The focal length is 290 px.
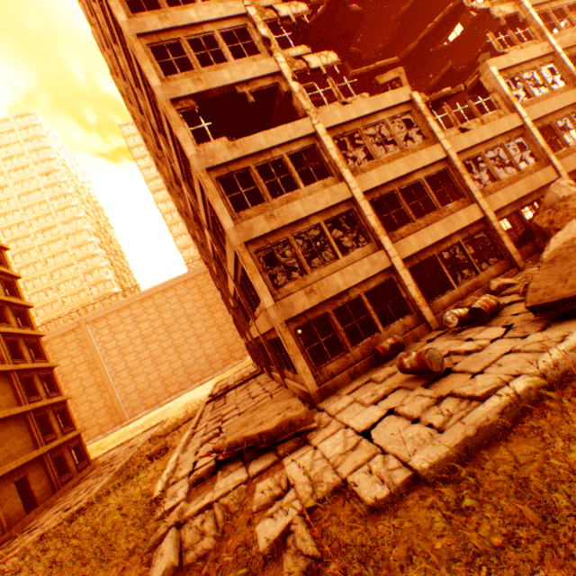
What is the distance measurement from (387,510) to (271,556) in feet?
6.44

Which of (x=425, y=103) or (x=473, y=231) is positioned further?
(x=425, y=103)

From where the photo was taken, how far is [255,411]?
10047mm

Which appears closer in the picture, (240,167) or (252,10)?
(240,167)

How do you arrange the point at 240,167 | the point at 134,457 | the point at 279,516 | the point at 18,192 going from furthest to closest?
the point at 18,192, the point at 134,457, the point at 240,167, the point at 279,516

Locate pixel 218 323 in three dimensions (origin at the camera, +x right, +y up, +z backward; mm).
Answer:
(-12768, -6507, -52719)

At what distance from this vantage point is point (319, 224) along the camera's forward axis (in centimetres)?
1070

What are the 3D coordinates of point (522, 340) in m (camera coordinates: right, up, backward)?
(4.91, -1.10, -6.03)

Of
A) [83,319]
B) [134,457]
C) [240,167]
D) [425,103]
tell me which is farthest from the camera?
[83,319]

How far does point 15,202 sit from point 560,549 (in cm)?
8417

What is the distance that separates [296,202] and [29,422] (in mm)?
24039

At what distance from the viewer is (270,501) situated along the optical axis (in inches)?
214

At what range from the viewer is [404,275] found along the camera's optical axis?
10.6 meters

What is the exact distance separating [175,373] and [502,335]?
168 feet

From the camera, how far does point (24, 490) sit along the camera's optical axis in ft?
63.3

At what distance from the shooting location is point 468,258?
11609 mm

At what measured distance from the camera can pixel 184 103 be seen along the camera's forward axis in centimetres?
1070

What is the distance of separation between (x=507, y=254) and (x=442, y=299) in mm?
3777

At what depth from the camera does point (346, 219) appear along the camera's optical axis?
15.1m

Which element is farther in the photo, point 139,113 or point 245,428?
point 139,113

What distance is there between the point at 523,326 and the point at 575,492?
4.93m

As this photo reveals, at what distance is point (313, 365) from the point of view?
31.3 feet

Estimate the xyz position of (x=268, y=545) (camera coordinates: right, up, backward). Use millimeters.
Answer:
(-292, -3893, -4348)
